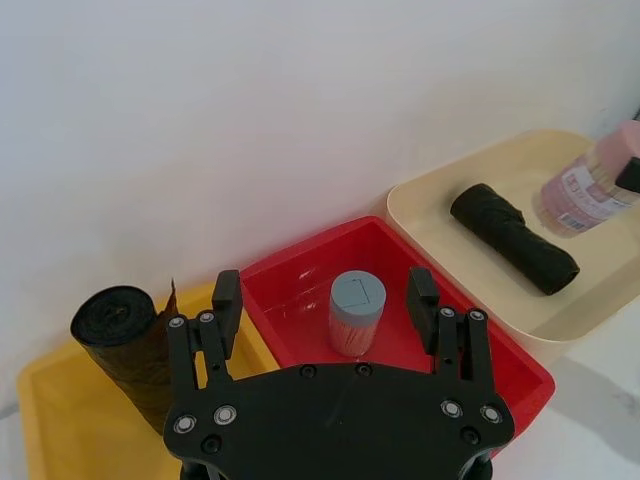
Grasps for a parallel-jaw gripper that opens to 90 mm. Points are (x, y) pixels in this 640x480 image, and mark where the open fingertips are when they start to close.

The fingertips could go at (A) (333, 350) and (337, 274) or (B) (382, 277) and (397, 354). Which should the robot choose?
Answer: A

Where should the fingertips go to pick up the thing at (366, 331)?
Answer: [[319, 305], [392, 317]]

